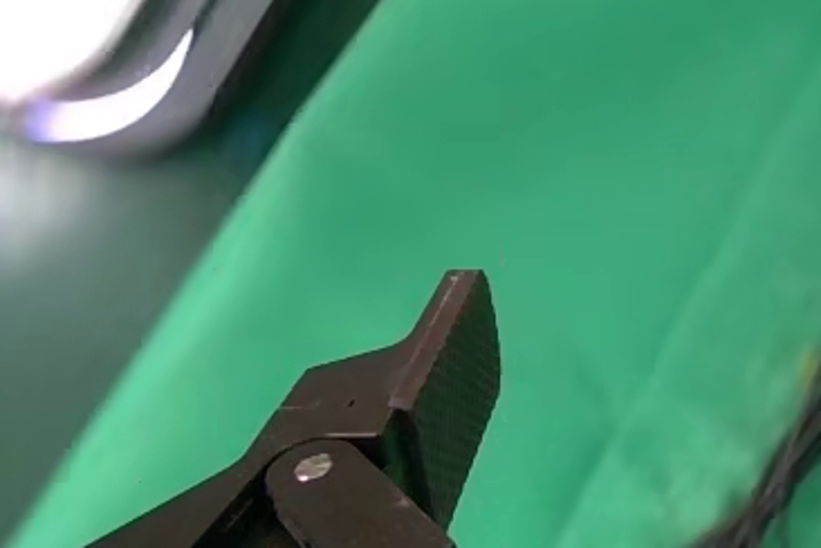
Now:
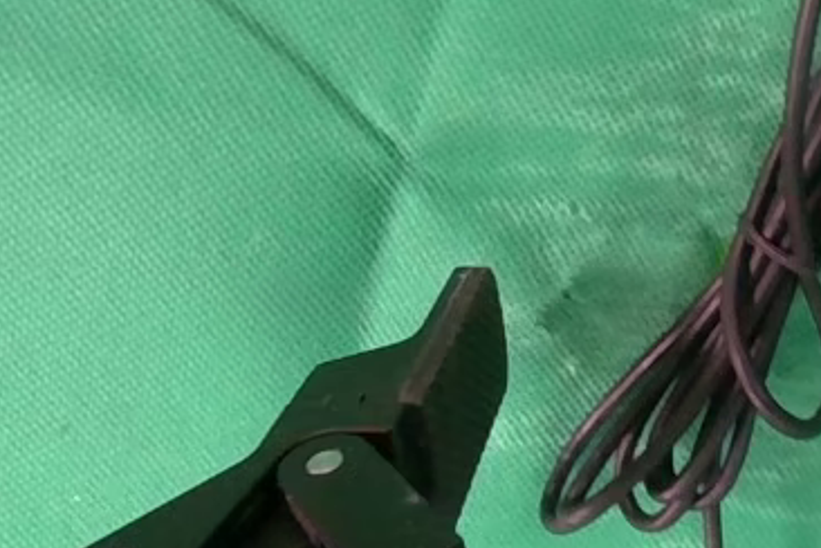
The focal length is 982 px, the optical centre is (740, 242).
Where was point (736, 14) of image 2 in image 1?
[741, 463]
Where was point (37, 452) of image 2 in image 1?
out of view
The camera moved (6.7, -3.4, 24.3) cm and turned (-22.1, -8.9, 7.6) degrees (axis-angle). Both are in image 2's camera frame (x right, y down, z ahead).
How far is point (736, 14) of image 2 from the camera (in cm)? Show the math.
Same point in image 1: (741, 463)
Lens distortion: small
Corrected for the turn = (741, 463) rotated by (22.1, 8.9, -7.6) degrees = (899, 67)
Shift in x = 899 - 736 = 163 px
Pixels from centre = 899 - 740 = 159 px
Depth = (focal length · move right - pixels from centre · move ahead) / shift = (982 · 6.7 - 159 · 24.3) / 163 = (6579.4 - 3863.7) / 163 = 2715.7 / 163 = 16.7 cm
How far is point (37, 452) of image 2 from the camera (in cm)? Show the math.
Same point in image 1: out of view, so can't triangulate
Depth by eye ≈ 17.8 cm
